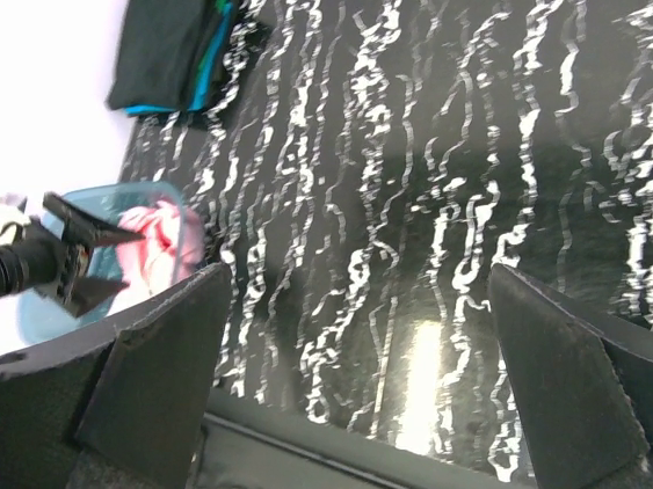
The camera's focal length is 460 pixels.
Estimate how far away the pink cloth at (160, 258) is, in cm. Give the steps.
Actual size ≈ 11.7 cm
Endpoints: (118, 254), (200, 262)
Size in the image = √((200 - 118)² + (262 - 254)²) = 82 px
Distance from the camera = focal length · actual size / size in the image = 460 · 11.7 / 82 = 65.6 cm
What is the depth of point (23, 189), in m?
0.745
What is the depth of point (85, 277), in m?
0.575
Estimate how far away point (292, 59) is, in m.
0.690
